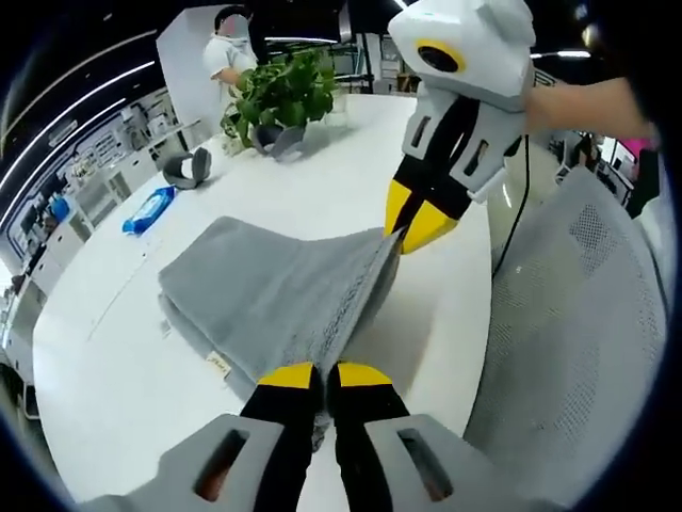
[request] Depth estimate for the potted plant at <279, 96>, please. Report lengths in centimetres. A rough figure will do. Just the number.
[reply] 48
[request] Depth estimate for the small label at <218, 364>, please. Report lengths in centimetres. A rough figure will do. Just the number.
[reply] 21
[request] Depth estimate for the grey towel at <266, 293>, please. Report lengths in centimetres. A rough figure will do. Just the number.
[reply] 26
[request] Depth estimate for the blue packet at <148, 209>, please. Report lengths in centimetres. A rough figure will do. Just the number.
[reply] 44
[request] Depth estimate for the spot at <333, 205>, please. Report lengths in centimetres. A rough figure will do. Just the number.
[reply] 38
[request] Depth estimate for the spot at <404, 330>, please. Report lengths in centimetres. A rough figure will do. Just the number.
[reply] 22
